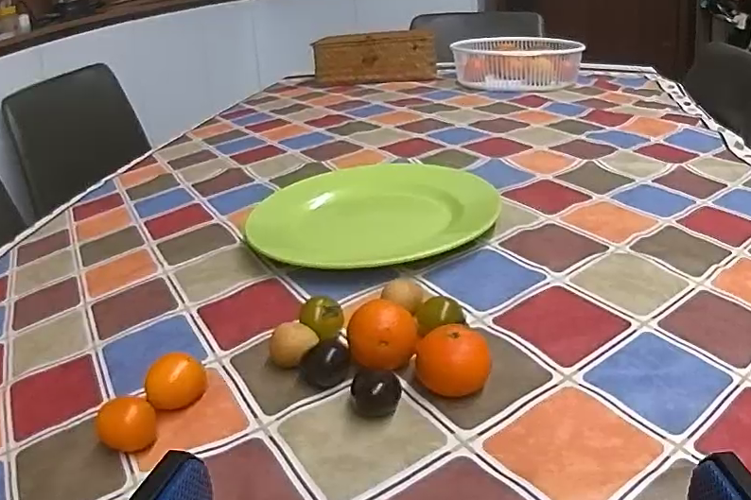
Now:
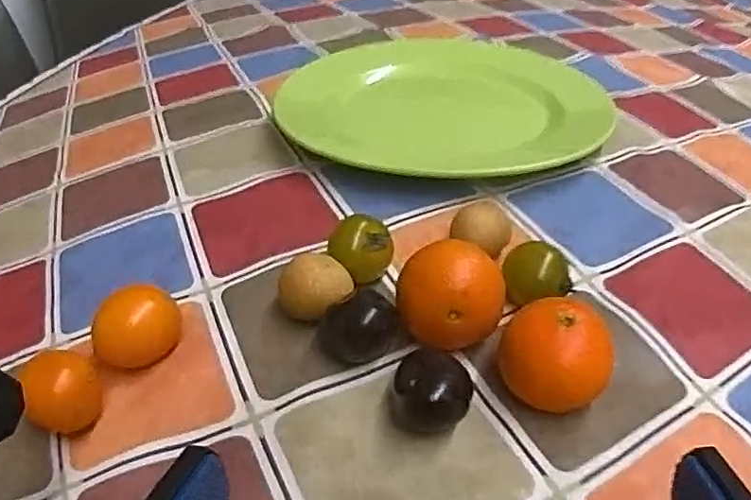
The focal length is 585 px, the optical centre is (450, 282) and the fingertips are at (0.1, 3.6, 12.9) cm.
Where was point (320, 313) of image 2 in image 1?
[298, 359]
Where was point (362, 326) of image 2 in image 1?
[326, 362]
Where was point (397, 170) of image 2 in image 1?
[341, 266]
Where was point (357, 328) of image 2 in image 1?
[323, 364]
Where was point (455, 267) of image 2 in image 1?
[380, 315]
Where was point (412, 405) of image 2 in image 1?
[361, 400]
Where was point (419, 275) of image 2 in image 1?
[358, 325]
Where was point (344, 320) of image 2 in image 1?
[314, 361]
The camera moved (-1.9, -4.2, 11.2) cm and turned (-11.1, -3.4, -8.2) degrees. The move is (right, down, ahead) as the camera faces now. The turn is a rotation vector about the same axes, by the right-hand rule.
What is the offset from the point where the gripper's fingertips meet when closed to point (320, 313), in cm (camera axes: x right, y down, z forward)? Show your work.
In image 1: (298, 359)
Lens distortion: small
Corrected for the turn = (298, 359) rotated by (11.1, 3.4, 8.2) degrees = (334, 226)
Shift in y = 226 - 313 = -87 px
Pixels from centre = 226 - 282 = -56 px
Depth = (focal length * move down - pixels from centre * move ahead) / shift = (585 * (-4.2) - (-56) * 11.2) / (-87) = (-2457 - (-627.2)) / (-87) = -1829.8 / (-87) = 21.0 cm
Right of the camera = (x - centre x) * depth / focal length = (320 - 450) * 21.0 / 585 = -4.7 cm
Down from the camera = (y - centre y) * depth / focal length = (313 - 282) * 21.0 / 585 = 1.1 cm
Offset = (right, down, depth) - fingertips = (-4.7, 1.1, 21.0) - (0.1, 3.6, 12.9) = (-4.8, -2.5, 8.1) cm
Between the fingers? no
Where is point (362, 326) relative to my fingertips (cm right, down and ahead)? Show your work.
In image 1: (326, 362)
Lens distortion: small
Corrected for the turn = (326, 362) rotated by (11.1, 3.4, 8.2) degrees = (360, 233)
Shift in y = 233 - 326 = -93 px
Pixels from centre = 233 - 282 = -49 px
Depth = (focal length * move down - pixels from centre * move ahead) / shift = (585 * (-4.2) - (-49) * 11.2) / (-93) = (-2457 - (-548.8)) / (-93) = -1908.2 / (-93) = 20.5 cm
Right of the camera = (x - centre x) * depth / focal length = (362 - 450) * 20.5 / 585 = -3.1 cm
Down from the camera = (y - centre y) * depth / focal length = (326 - 282) * 20.5 / 585 = 1.5 cm
Offset = (right, down, depth) - fingertips = (-3.1, 1.5, 20.5) - (0.1, 3.6, 12.9) = (-3.2, -2.1, 7.6) cm
Between the fingers? no
